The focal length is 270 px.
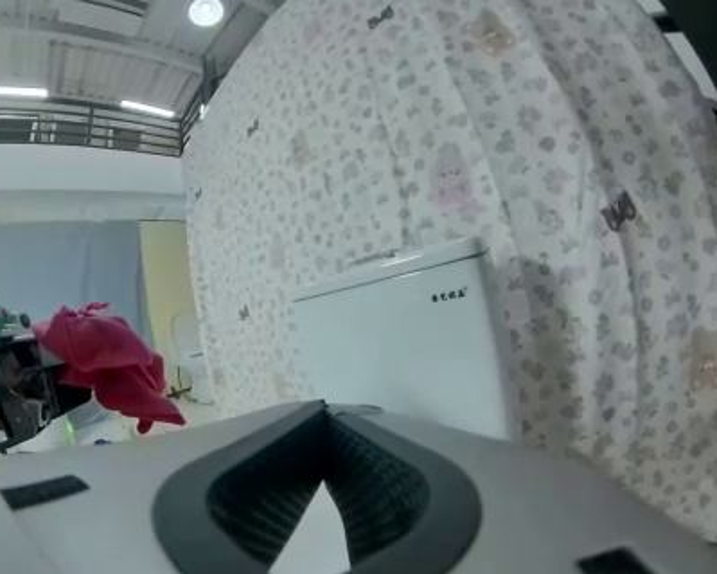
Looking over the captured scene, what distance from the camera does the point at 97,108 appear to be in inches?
90.67

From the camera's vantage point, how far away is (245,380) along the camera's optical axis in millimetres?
1119

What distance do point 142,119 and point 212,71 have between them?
135.3cm

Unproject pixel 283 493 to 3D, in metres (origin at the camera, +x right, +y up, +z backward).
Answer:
(-0.024, -0.073, -0.081)

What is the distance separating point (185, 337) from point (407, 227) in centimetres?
230.0

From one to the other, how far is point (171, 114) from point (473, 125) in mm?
4818

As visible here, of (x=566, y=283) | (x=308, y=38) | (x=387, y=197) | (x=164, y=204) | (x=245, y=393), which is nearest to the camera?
(x=566, y=283)

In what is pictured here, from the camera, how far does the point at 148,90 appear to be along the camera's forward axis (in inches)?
114.24

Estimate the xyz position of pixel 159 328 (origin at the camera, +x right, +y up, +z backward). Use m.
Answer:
(-1.803, -0.408, -2.085)

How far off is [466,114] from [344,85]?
1.188 ft

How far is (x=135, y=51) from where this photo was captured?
7.932ft

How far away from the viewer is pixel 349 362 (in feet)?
1.47

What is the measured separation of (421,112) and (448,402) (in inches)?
23.05

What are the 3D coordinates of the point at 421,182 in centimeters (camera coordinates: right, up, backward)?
(14.3, 23.0, -57.7)

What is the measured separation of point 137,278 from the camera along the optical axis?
201.4cm

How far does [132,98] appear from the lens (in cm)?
277.1

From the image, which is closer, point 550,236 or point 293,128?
point 550,236

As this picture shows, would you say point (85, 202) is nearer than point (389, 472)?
No

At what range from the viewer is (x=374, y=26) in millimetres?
561

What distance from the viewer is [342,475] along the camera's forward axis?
95 millimetres

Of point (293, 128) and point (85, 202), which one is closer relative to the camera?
point (293, 128)

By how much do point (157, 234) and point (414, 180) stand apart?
266.0 centimetres

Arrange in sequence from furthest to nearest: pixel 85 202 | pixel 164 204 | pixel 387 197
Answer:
pixel 164 204 > pixel 85 202 > pixel 387 197
